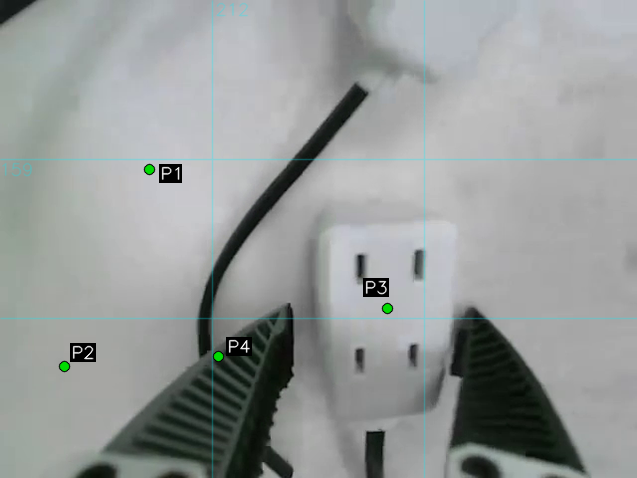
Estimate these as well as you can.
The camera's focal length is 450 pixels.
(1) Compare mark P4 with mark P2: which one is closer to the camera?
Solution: mark P4
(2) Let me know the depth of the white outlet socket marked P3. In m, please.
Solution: about 0.111 meters
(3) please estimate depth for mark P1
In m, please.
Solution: about 0.112 meters
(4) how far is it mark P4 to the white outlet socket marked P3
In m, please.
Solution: about 0.042 meters
